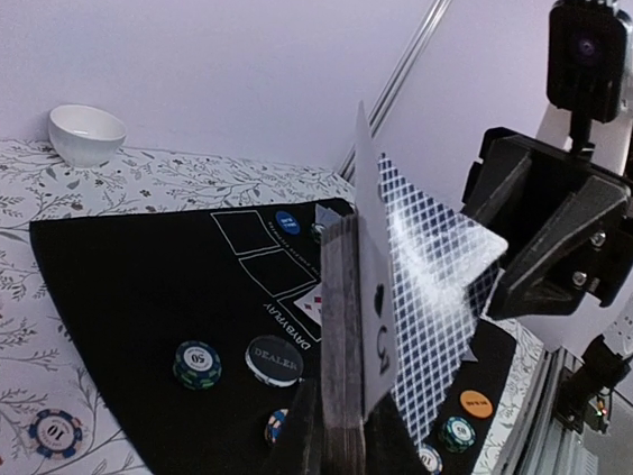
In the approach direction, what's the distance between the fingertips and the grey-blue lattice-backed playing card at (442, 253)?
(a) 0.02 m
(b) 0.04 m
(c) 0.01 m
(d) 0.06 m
(b) 0.04 m

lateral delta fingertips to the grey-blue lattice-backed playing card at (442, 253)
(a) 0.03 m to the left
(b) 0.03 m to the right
(b) 0.03 m to the right

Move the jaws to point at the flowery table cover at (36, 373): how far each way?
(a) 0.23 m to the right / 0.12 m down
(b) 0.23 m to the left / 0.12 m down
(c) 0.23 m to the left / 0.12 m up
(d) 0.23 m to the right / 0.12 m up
(b) 0.23 m to the left / 0.12 m down

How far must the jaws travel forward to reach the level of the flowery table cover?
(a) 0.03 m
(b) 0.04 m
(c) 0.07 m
(c) 0.07 m

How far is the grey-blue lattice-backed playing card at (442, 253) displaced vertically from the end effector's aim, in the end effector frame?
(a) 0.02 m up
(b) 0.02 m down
(a) 0.02 m up

